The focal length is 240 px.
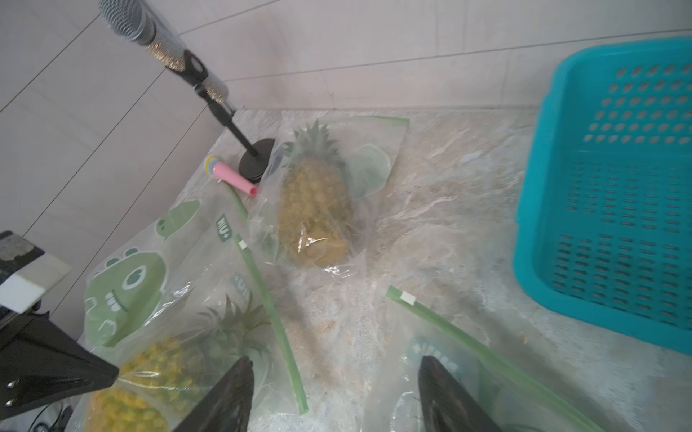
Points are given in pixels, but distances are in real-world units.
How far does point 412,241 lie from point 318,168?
167 mm

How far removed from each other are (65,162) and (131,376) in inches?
22.26

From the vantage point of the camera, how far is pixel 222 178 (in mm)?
564

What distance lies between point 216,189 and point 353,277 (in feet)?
1.358

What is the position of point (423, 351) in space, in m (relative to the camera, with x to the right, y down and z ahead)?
(0.104, 0.135, 0.285)

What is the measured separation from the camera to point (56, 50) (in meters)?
0.496

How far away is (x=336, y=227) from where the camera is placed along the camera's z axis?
30.2 cm

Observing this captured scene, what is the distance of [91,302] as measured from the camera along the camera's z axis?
0.414m

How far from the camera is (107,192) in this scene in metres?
0.615

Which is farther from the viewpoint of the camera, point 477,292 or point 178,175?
point 178,175

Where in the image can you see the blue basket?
(607, 206)

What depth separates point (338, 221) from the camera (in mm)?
308

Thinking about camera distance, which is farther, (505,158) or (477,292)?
(505,158)

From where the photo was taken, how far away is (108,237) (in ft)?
2.088

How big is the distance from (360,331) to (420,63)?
390 millimetres

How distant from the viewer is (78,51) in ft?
1.702

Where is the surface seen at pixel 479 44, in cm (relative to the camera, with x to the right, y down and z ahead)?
(19.7, -23.6, 33.1)

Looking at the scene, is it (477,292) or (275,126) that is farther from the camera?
(275,126)
